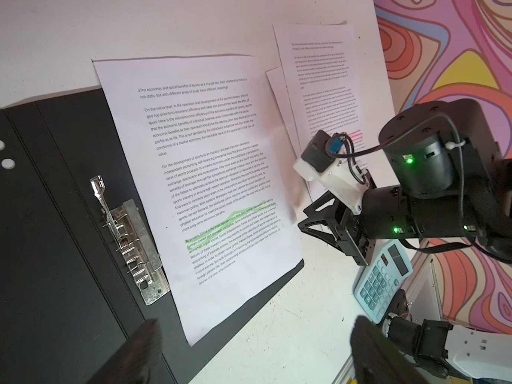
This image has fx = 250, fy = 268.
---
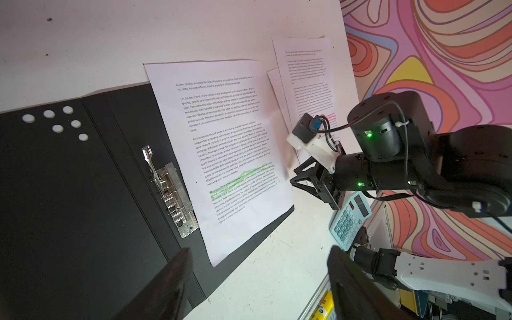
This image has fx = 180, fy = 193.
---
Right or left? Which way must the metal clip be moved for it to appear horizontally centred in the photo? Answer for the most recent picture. Right
